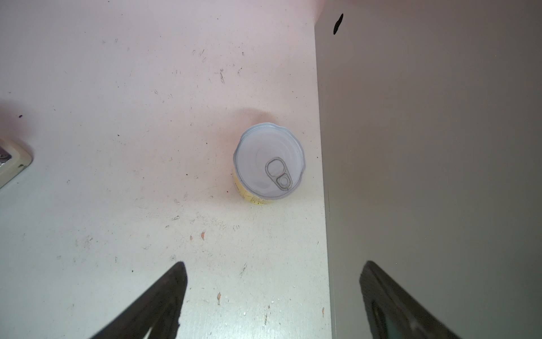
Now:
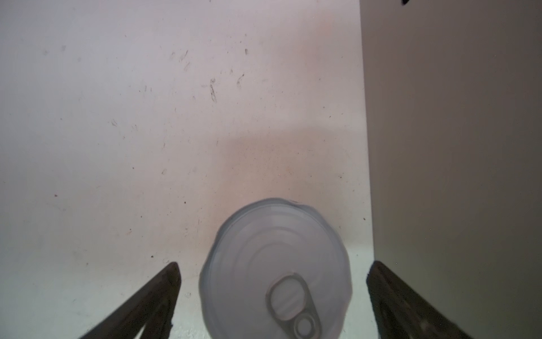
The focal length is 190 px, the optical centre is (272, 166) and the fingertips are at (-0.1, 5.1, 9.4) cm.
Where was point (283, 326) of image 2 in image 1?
[274, 180]
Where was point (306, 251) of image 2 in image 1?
[284, 148]
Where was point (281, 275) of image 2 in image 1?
[272, 158]
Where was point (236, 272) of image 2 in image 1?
[251, 154]
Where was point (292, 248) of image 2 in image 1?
[277, 146]
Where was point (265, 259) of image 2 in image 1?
[264, 150]
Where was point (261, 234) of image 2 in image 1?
[262, 139]
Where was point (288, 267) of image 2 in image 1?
[276, 155]
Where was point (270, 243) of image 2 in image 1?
[266, 143]
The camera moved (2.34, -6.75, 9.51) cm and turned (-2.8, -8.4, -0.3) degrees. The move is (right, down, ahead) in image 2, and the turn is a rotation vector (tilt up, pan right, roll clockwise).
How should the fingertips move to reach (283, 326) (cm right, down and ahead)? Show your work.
Match in image 1: (274, 180)
Lens distortion: small
Corrected for the turn = (274, 180) rotated by (2.8, 8.4, 0.3) degrees = (302, 171)
Parallax in y = 171 - 326 = -155 px
Pixels from centre = 171 - 166 = 5 px
Depth = (focal length · move down - pixels from centre · move ahead) / parallax = (190 · (-6.75) - 5 · 9.51) / (-155) = (-1282.5 - 47.55) / (-155) = -1330.05 / (-155) = 8.6 cm
Right of the camera ≈ 0.5 cm
Down from the camera ≈ 6.8 cm
From the fingertips = (right, down, depth) - fingertips = (0.5, 6.8, 8.6) - (-0.1, 5.1, 9.4) = (0.6, 1.7, -0.8) cm
Between the fingers? maybe
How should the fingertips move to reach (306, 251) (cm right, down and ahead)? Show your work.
Match in image 1: (284, 148)
Lens distortion: small
Corrected for the turn = (284, 148) rotated by (2.8, 8.4, 0.3) degrees = (313, 138)
Parallax in y = 138 - 251 = -113 px
Pixels from centre = 138 - 166 = -28 px
Depth = (focal length · move down - pixels from centre · move ahead) / parallax = (190 · (-6.75) - (-28) · 9.51) / (-113) = (-1282.5 - (-266.28)) / (-113) = -1016.22 / (-113) = 9.0 cm
Right of the camera ≈ 1.6 cm
Down from the camera ≈ 3.7 cm
From the fingertips = (right, down, depth) - fingertips = (1.6, 3.7, 9.0) - (-0.1, 5.1, 9.4) = (1.7, -1.4, -0.4) cm
Between the fingers? maybe
